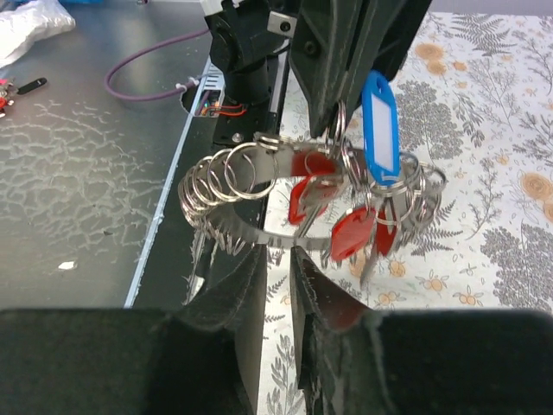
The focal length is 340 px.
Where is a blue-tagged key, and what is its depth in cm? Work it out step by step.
Pixel: (381, 130)
Opposite edges: (377, 71), (384, 185)
Span in pixels = sqrt((384 - 377)^2 + (185 - 71)^2) = 114 px
True span: about 4.7 cm
Distance from the camera = focal length * true span / span in pixels = 340 * 4.7 / 114 = 14.0 cm
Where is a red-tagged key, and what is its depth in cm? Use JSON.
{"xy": [352, 229], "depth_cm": 14.9}
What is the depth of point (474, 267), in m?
0.37
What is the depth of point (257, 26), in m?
0.38
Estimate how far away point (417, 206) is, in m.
0.14
